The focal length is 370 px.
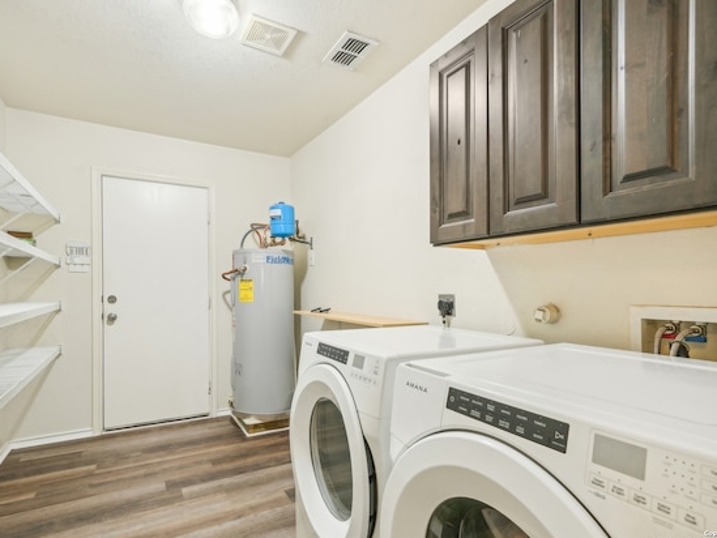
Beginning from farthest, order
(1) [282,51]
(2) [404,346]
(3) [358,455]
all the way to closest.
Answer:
(1) [282,51] > (2) [404,346] > (3) [358,455]

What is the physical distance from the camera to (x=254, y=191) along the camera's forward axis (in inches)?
139

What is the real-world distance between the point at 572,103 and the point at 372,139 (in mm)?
1614

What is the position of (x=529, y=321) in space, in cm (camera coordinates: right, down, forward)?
(70, 22, 154)

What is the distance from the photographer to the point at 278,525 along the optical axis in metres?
1.77

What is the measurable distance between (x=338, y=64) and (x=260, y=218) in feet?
5.89

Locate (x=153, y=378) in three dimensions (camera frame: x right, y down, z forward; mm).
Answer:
(-1732, 919, 3009)

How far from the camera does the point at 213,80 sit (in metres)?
2.26

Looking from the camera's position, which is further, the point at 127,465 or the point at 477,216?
the point at 127,465

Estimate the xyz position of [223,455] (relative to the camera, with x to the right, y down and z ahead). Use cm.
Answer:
(-94, 129, 250)

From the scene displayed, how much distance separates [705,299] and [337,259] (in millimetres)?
2177

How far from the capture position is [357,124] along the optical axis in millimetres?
2690

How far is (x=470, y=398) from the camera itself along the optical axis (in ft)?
2.39

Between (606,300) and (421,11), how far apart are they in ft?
4.99

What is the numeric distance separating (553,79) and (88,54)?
7.67ft

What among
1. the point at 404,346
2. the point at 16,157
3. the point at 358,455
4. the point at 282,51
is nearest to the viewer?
the point at 358,455

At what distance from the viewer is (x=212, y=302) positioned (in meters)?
3.26

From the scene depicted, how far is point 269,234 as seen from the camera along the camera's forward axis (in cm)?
343

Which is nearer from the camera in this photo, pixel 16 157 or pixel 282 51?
pixel 282 51

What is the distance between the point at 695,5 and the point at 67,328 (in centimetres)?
367

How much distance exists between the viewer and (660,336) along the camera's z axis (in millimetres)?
1174

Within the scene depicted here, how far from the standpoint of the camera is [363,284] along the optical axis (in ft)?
8.54

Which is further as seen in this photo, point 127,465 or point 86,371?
point 86,371
